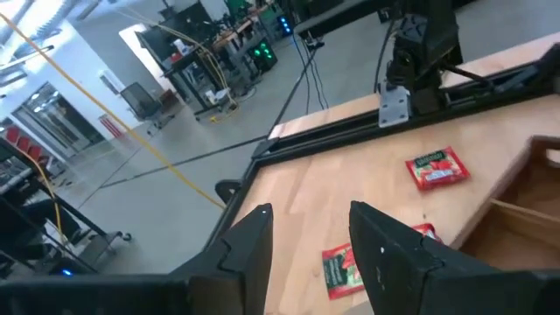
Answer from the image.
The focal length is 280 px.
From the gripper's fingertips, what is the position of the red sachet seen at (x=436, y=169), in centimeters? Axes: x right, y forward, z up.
(20.0, 27.7, 0.6)

